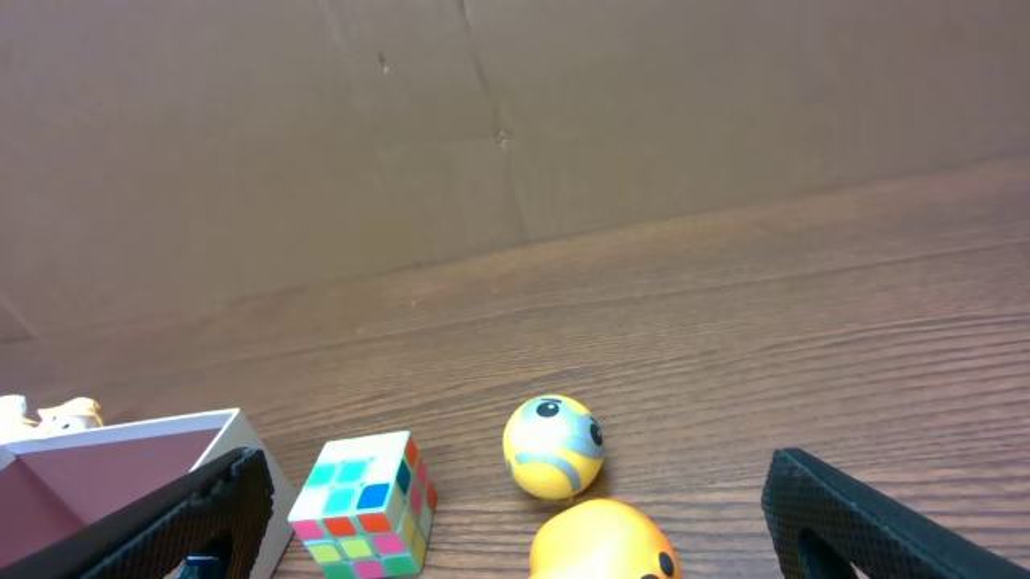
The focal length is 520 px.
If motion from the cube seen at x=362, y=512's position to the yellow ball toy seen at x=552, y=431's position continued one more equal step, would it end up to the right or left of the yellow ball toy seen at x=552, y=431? Right.
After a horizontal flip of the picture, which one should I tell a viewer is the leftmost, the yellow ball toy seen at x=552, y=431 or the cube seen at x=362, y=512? The yellow ball toy.
